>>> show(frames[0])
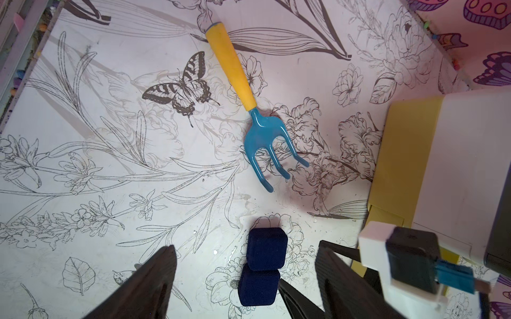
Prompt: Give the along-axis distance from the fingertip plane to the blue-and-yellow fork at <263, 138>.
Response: 7.1 inches

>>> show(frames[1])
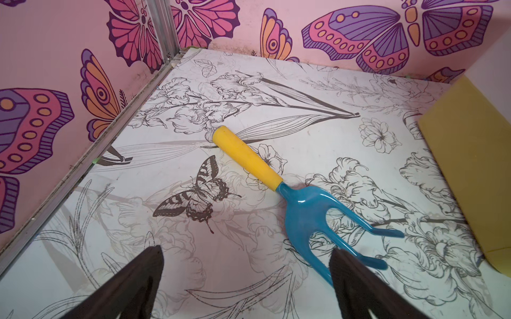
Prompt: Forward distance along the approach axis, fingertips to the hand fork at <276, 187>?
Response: 3.8 inches

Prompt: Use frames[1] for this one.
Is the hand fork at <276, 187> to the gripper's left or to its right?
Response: right

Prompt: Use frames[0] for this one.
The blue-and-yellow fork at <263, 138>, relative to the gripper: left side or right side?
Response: right

